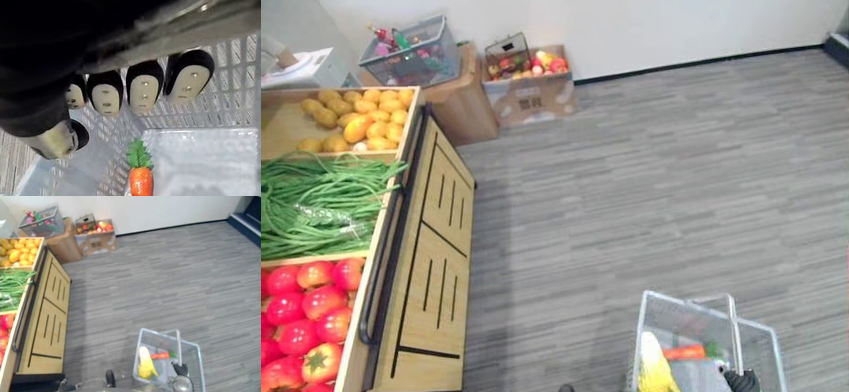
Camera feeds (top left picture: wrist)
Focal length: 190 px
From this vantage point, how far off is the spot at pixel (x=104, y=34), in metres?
~0.062 m
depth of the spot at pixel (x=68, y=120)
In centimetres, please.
~9.1 cm
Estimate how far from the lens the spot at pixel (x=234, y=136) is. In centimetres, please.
~31.4 cm
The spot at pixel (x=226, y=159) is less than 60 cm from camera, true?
yes
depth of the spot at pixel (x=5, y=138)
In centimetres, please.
~89.3 cm
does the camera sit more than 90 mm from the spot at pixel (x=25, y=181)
yes
